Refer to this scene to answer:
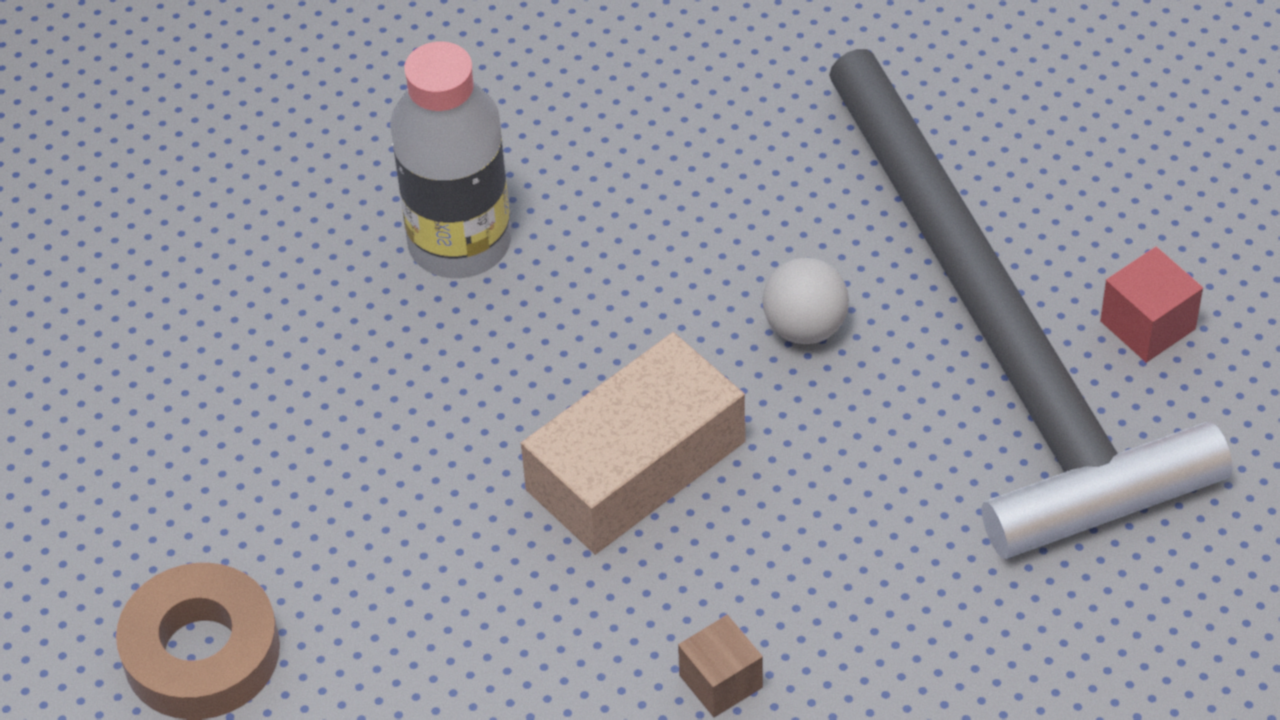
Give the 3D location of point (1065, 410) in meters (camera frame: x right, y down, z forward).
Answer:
(0.190, 0.023, 1.402)

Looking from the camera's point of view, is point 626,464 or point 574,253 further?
point 574,253

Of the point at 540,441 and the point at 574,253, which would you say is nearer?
the point at 540,441

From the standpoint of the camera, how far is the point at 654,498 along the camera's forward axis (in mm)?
1399

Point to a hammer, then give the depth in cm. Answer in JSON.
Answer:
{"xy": [1022, 348], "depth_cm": 142.4}

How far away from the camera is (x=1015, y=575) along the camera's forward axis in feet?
4.529

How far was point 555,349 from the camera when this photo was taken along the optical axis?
57.62 inches

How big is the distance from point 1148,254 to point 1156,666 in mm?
205

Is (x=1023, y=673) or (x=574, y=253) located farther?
(x=574, y=253)

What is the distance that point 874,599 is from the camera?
4.512 feet

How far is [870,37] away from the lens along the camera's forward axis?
5.169 ft

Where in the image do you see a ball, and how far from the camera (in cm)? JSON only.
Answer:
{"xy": [805, 300], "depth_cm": 143.1}

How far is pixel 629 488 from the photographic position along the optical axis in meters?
1.376

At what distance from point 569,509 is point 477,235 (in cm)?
15.7

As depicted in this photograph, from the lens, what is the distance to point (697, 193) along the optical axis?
151.8 centimetres

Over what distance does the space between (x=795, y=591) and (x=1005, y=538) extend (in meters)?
0.095

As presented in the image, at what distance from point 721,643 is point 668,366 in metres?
0.140

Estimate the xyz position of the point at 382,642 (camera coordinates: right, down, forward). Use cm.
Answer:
(-11.2, 12.3, 137.0)

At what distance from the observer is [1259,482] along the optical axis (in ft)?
4.613
